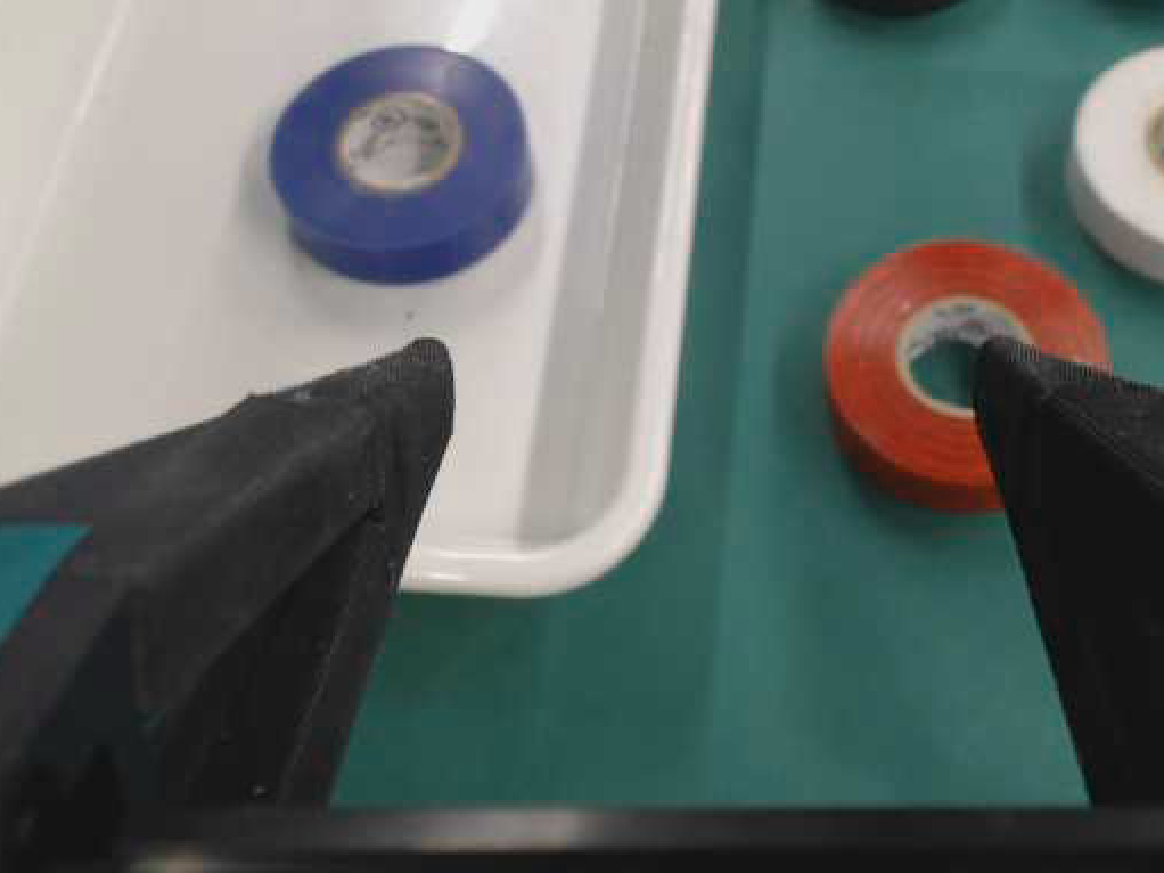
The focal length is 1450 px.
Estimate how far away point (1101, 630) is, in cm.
13.3
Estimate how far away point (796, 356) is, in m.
0.404
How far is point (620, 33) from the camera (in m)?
0.470
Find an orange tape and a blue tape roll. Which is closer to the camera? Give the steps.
Orange tape: at (932, 292), depth ≈ 39.2 cm
Blue tape roll: at (402, 160), depth ≈ 43.2 cm
Compare the depths: 39.2 < 43.2
Closer to the camera: orange tape
